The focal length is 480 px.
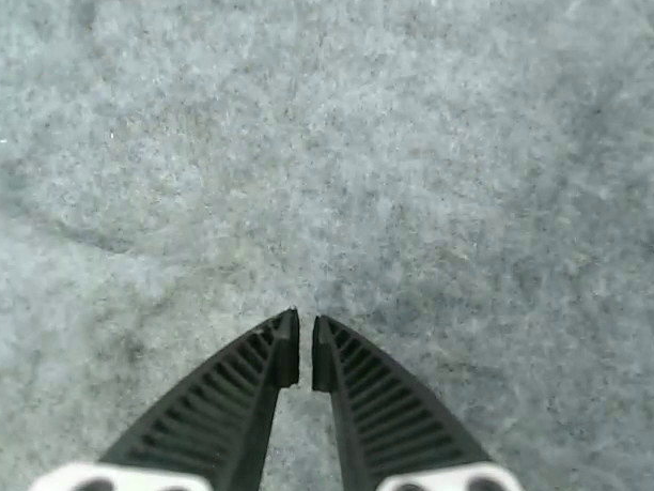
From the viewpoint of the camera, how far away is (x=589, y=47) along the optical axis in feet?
0.48

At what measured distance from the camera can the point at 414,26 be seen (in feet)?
0.50

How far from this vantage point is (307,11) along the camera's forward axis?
15.6cm

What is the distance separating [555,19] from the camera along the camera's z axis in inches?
5.84

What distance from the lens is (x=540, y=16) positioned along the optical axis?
0.489ft

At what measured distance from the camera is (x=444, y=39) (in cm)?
15.1

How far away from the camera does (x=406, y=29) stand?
15.2 centimetres

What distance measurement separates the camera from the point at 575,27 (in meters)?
0.15
